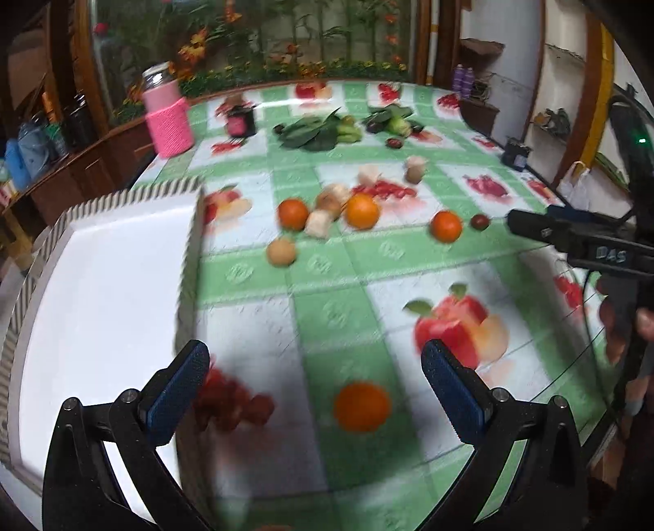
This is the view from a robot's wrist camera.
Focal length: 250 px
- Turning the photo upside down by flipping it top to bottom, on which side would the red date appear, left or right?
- Right.
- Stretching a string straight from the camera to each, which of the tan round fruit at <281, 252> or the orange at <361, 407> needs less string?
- The orange.
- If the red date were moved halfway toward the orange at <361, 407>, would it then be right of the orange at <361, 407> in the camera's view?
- Yes.
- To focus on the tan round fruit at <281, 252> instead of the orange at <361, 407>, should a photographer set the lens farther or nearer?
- Farther.
